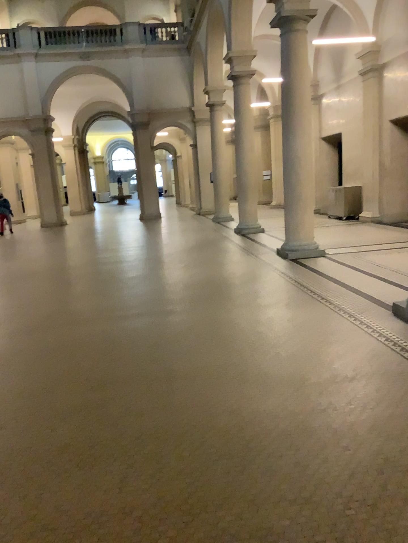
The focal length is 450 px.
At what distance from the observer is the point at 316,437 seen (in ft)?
8.86

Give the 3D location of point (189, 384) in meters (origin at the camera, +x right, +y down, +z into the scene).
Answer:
(-0.11, 0.92, 3.51)

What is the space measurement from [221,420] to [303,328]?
6.01 feet

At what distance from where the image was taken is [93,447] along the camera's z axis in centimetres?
273

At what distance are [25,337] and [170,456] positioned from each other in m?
2.82

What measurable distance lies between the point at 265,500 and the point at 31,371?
2517 mm

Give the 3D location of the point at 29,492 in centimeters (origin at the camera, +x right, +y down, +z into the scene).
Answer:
(-90, 118, 236)

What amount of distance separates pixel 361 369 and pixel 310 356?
0.45m

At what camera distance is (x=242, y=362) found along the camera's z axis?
384 centimetres

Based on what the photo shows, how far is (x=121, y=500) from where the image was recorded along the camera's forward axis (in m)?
2.26

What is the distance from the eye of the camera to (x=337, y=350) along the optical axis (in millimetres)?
3943

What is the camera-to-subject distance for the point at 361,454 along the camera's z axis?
8.24 ft

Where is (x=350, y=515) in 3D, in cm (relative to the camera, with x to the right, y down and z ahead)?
(67, 115, 207)

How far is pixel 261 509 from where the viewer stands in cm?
214

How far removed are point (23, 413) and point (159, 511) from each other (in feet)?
4.90

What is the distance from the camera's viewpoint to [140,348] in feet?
14.3

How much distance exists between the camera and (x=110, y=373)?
381 centimetres
